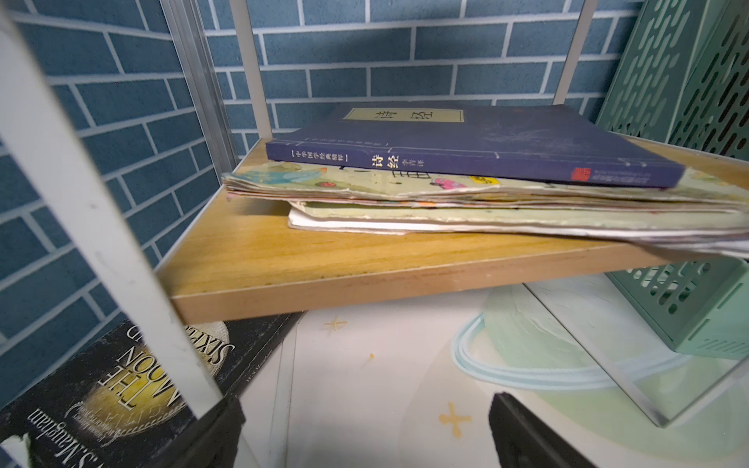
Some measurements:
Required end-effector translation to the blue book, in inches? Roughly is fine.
right 3 in, up 3 in, forward 3 in

